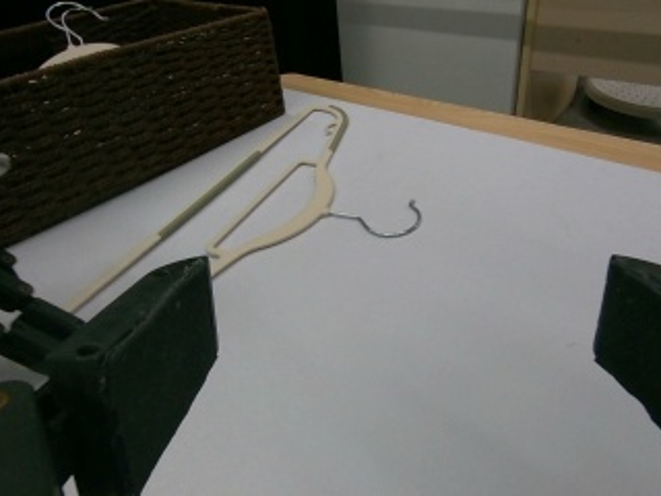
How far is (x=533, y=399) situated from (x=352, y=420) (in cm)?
9.5

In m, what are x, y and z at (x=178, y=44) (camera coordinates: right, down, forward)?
(-0.146, -0.197, 0.444)

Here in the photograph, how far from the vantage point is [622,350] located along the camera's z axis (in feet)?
0.281

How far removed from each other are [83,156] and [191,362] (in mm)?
400

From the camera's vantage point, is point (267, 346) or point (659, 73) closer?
point (267, 346)

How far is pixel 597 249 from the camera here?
303mm

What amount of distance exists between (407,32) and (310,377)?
1544 mm

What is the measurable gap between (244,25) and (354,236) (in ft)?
0.941

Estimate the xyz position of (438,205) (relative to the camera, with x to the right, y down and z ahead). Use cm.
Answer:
(9.1, -3.5, 37.0)

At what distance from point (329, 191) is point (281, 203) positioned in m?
0.044

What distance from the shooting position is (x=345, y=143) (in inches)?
19.08

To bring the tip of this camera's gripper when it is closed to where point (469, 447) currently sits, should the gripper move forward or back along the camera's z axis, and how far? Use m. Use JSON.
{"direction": "forward", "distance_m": 0.099}

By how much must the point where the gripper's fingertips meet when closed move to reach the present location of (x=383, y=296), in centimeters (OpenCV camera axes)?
(1.8, 2.6, 18.6)

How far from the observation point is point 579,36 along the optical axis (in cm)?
125.7

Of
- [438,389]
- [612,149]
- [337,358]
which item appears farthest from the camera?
[612,149]

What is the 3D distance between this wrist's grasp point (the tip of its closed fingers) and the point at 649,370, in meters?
0.056

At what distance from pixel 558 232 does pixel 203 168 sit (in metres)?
0.349

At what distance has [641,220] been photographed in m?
0.319

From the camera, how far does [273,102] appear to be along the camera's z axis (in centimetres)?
54.8

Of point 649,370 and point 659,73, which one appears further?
point 659,73

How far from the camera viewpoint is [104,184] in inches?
17.29

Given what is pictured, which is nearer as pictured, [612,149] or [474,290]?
[474,290]

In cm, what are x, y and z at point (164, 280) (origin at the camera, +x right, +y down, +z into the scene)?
(-3.0, 0.6, 8.5)

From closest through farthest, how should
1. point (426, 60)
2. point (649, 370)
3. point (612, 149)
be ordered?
point (649, 370) < point (612, 149) < point (426, 60)

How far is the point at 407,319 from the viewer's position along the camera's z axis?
279 mm

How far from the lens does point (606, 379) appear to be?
0.225 meters

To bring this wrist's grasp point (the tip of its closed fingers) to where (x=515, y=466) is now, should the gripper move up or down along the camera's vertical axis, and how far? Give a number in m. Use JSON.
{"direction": "down", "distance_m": 0.094}
